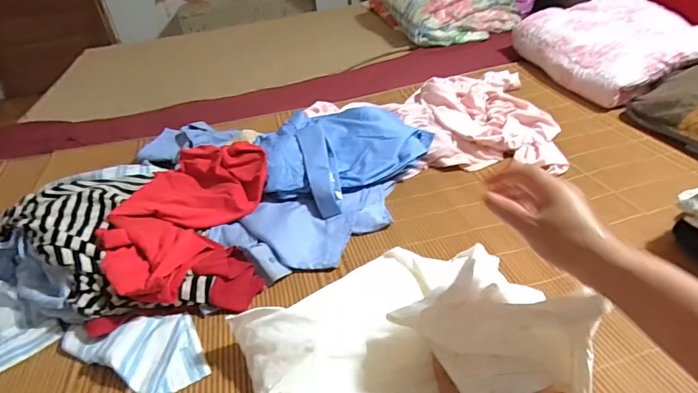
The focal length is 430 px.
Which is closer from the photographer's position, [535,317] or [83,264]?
[535,317]

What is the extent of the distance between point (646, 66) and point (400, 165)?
2.084 ft

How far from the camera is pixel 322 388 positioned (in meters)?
0.440

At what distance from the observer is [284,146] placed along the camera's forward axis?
0.781 metres

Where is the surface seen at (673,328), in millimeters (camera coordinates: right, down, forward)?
(235, 96, 311)

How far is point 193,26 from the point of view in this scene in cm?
243.8

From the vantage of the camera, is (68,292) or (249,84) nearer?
(68,292)

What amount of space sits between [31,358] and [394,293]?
1.586 ft

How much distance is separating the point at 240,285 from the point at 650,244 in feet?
2.015

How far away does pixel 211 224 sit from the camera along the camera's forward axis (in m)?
0.716

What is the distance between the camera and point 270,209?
0.743 m

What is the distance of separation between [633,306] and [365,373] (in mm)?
261

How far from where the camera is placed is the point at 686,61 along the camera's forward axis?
3.138ft

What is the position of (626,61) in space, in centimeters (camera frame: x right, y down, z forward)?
(64.4, -31.3, 99.5)

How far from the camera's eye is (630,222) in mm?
703

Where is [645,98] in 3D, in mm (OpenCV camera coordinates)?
(658, -217, 952)

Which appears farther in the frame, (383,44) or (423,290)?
(383,44)

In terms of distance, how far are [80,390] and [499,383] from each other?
484 mm

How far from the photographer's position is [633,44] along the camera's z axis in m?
1.005

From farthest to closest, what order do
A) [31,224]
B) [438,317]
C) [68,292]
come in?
[31,224], [68,292], [438,317]

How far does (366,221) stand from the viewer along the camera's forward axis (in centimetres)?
72.5

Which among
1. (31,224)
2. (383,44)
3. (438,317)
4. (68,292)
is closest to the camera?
(438,317)

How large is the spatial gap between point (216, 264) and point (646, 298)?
1.680 feet
